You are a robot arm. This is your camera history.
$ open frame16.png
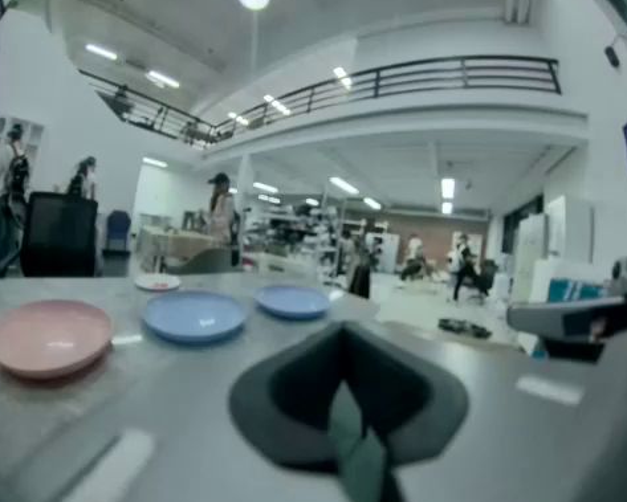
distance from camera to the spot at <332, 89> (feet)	9.3
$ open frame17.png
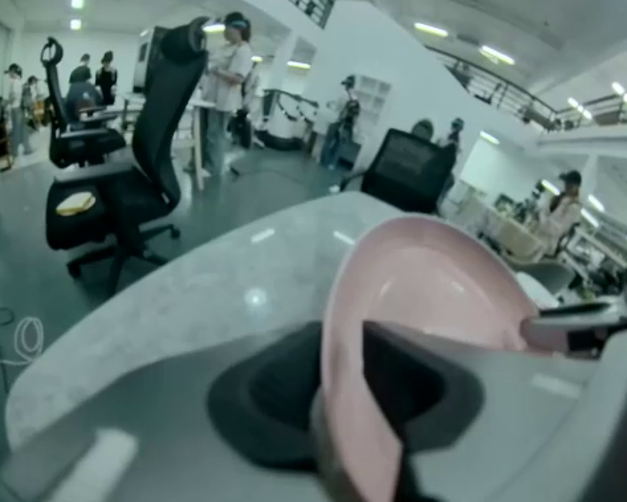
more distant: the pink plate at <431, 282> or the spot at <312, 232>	spot at <312, 232>
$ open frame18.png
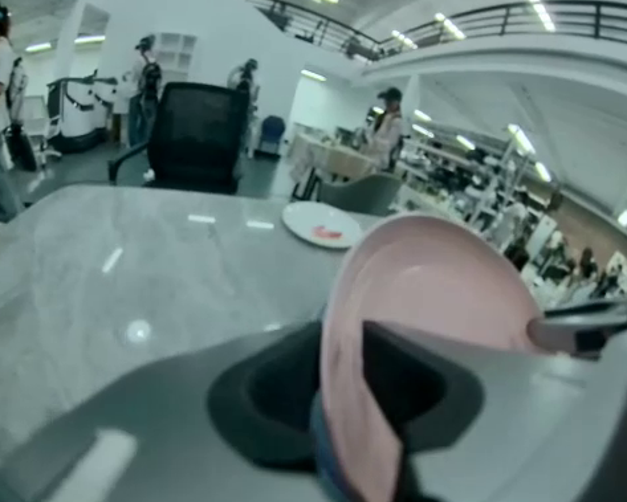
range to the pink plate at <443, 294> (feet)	0.5
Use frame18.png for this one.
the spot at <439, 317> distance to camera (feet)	0.5
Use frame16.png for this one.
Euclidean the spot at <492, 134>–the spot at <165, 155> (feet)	22.1
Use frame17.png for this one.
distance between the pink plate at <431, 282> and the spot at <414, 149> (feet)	4.0
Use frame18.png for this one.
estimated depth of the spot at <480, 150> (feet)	5.6
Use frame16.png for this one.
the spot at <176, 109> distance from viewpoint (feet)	13.7
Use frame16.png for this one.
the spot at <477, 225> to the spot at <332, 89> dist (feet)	19.8
